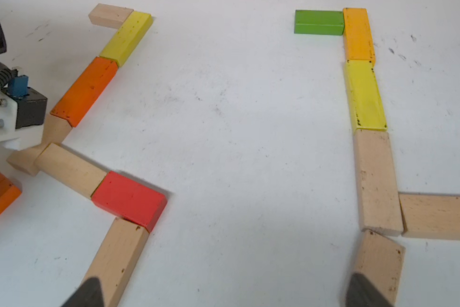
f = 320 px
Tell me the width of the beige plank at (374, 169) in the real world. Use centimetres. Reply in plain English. The true width of the beige plank at (374, 169) is 3.4 cm.
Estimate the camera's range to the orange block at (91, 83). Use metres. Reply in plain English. Measured from the camera, the orange block at (91, 83) is 0.382 m away.
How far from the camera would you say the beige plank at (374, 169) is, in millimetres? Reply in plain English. From the lens, the beige plank at (374, 169) is about 290 mm away.
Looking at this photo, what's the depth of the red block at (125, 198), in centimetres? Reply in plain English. The estimated depth of the red block at (125, 198) from the camera is 28.7 cm.
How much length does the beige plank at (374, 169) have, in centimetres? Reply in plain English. Tip to tip, the beige plank at (374, 169) measures about 9.3 cm.
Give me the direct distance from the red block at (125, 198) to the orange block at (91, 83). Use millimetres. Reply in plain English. The distance from the red block at (125, 198) to the orange block at (91, 83) is 157 mm.
